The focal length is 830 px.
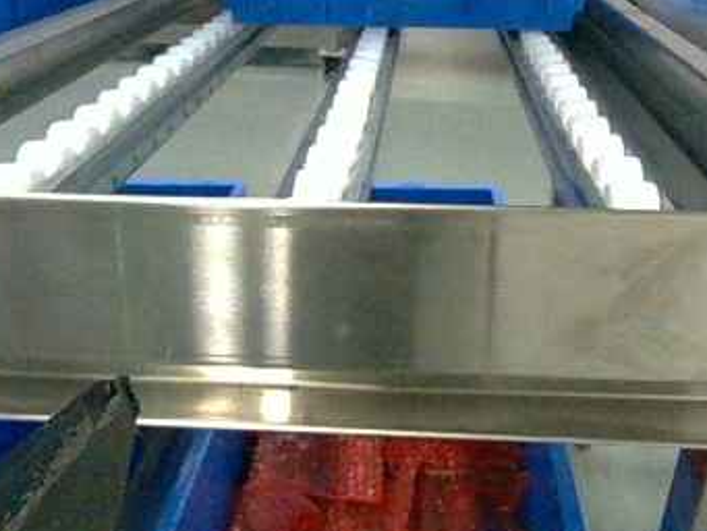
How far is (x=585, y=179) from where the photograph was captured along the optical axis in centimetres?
42.0

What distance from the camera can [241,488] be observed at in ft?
2.91

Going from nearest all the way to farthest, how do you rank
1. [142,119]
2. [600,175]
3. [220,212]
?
1. [220,212]
2. [600,175]
3. [142,119]

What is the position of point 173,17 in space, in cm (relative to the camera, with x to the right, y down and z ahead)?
(-18.4, -25.4, 84.4)

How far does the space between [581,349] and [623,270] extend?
0.110 feet

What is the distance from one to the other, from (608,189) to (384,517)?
0.53 meters

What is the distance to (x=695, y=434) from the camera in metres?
0.31

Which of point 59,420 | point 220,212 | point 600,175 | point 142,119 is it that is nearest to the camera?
point 59,420

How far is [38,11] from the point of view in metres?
0.69

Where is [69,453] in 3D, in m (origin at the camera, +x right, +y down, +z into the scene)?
(-0.028, 0.019, 0.085)

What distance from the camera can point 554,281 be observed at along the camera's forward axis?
0.29 meters

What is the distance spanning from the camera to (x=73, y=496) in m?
0.09

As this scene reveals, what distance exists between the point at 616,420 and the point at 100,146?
0.31 metres

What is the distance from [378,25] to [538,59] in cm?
17.0

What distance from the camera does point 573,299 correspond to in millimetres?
289

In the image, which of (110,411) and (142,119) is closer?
(110,411)

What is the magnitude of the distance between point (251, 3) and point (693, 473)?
1.744 ft

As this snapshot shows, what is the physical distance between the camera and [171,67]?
23.93 inches

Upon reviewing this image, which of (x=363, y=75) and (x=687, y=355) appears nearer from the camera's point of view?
(x=687, y=355)

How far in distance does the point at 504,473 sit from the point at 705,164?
1.655 feet

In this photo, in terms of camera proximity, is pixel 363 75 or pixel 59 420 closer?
pixel 59 420

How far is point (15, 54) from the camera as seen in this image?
536 millimetres

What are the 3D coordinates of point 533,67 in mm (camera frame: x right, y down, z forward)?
(141, -155, 638)
